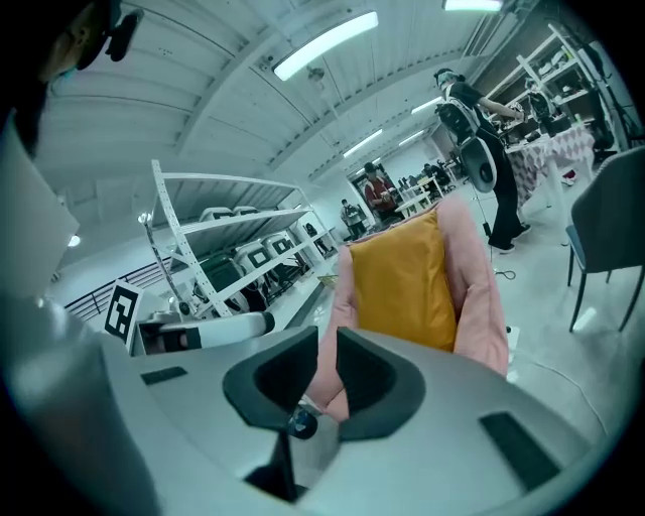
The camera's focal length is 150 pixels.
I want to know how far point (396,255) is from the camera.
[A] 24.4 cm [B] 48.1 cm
[B]
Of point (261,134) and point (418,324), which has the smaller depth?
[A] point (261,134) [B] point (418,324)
[B]
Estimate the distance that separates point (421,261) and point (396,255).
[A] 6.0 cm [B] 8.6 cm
[B]
